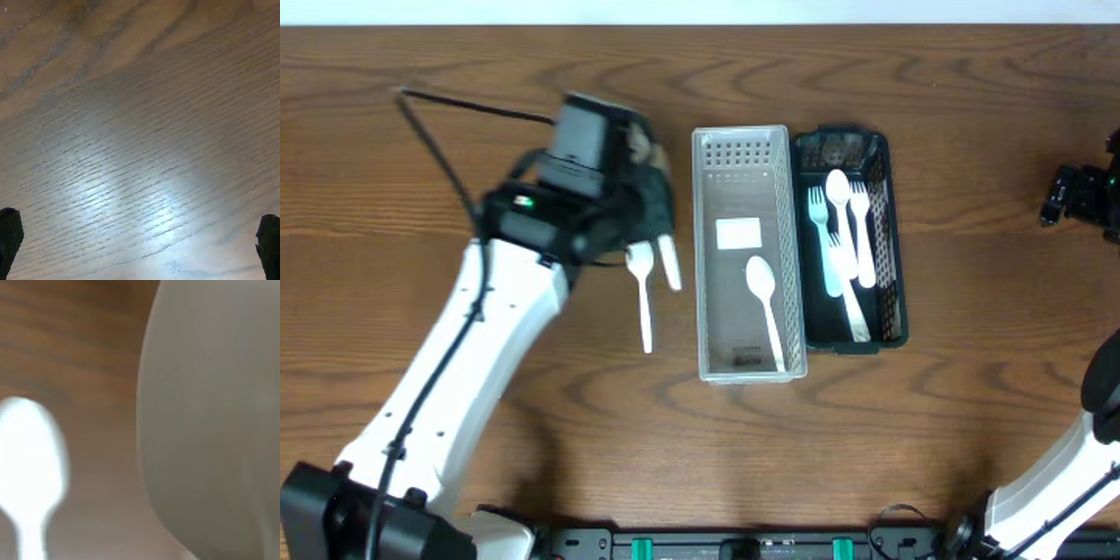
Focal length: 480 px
Is pixel [42, 397] less than 36 cm away from where the picture was taken? Return a boolean.
True
Need depth of pixel [95, 345] from the camera. Answer in centimetres. Leave out the unit.
28.4
How far does pixel [136, 350] lie from the point of view of this shot, in centimetres? Leave out the unit.
28.8
What is the Euclidean distance between pixel [95, 345] and pixel [136, 350], in centimetres? Leave out the unit.
2.3
At what distance from the camera does pixel [135, 497] appear, in centimetres? Leave out the unit.
28.4
the depth at pixel [60, 388], in centimetres? Leave out the unit.
27.9
Need depth of pixel [24, 409] from the camera. Answer in centimetres. Leave out the unit.
27.6
What's the camera depth reading for pixel [24, 362], in centimetres? Leave out the unit.
27.7
